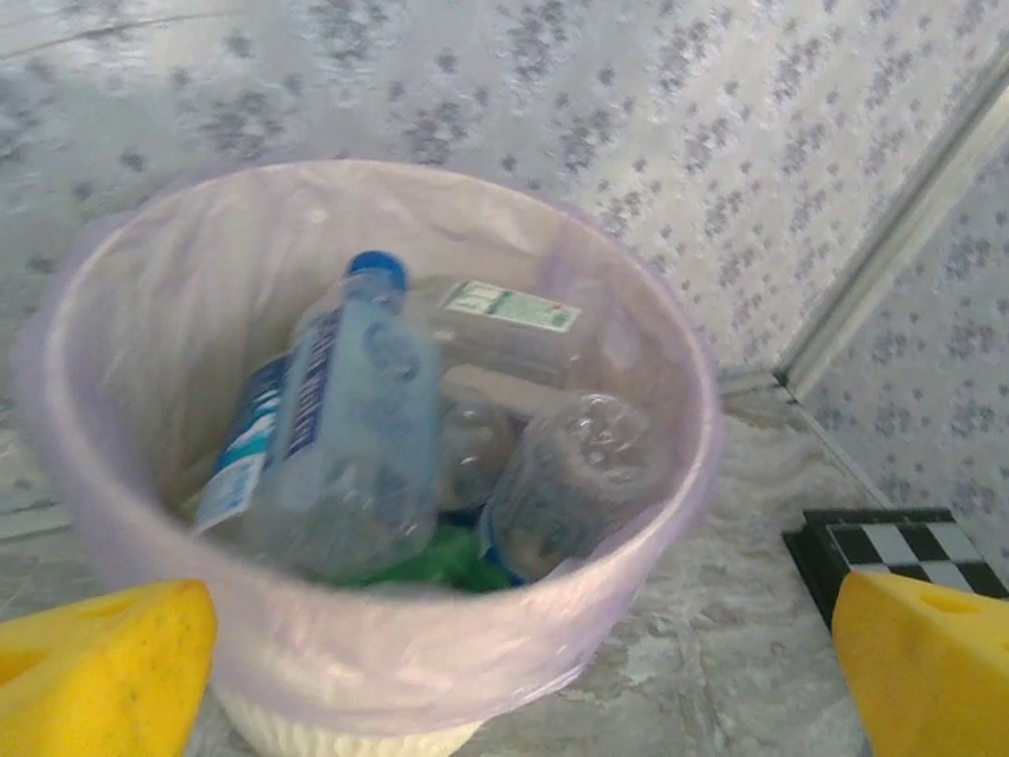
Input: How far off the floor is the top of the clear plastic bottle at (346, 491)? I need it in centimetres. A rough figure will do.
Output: 29 cm
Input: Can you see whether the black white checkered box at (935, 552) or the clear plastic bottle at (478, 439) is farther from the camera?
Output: The black white checkered box
